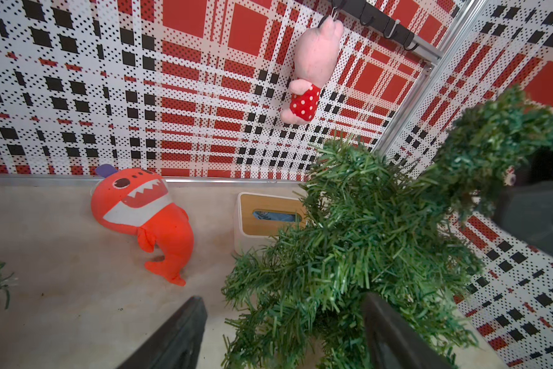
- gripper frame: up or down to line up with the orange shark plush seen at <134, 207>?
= down
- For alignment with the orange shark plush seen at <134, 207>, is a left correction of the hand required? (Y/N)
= Y
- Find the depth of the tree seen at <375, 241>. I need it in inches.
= 6
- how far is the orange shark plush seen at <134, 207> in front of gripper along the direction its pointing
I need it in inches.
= 9
